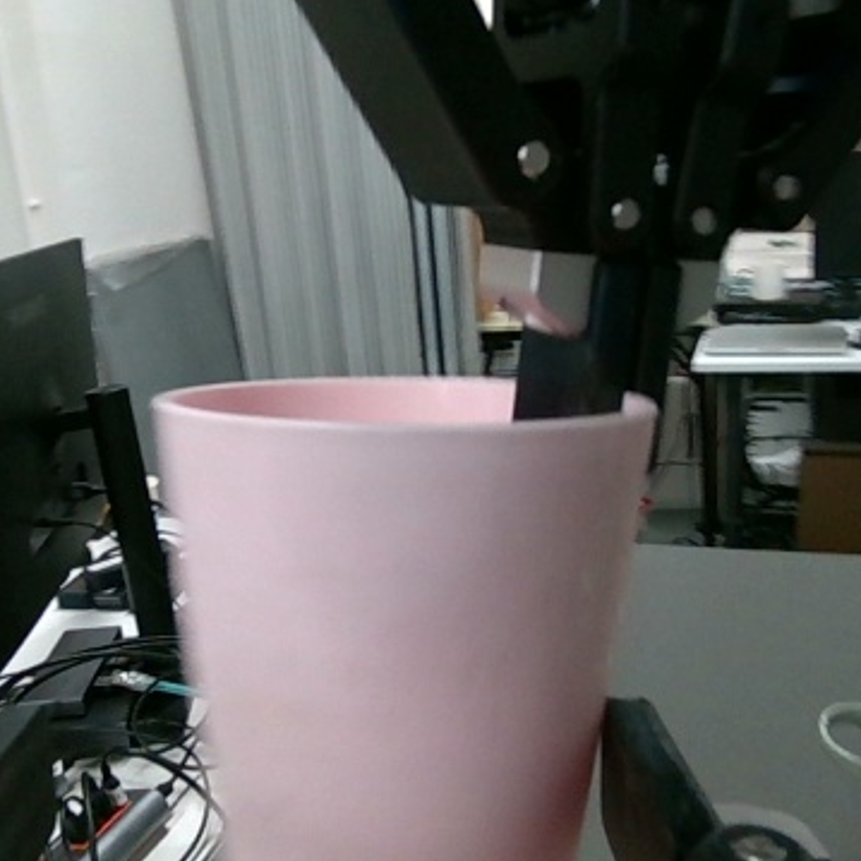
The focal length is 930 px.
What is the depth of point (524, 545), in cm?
11.8
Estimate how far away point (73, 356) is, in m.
1.003
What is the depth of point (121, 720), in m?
0.847
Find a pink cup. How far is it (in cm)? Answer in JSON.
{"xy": [404, 572], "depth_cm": 11.6}
